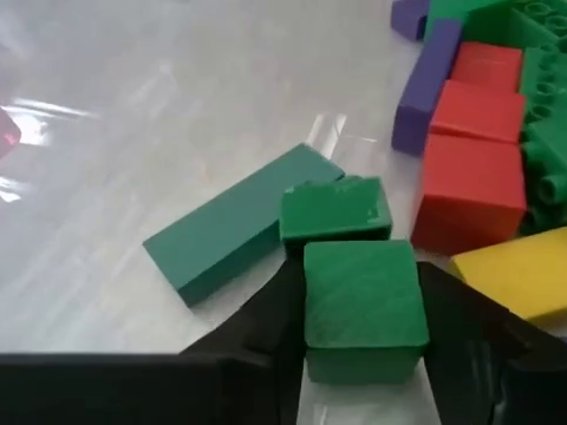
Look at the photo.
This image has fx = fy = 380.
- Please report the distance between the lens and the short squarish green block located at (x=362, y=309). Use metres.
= 0.090
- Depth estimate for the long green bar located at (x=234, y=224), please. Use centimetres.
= 13.2
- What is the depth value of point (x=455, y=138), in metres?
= 0.127
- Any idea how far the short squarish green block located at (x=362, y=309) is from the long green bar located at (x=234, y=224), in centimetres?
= 5.8
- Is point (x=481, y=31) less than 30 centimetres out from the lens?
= Yes
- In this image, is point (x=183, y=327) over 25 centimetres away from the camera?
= No
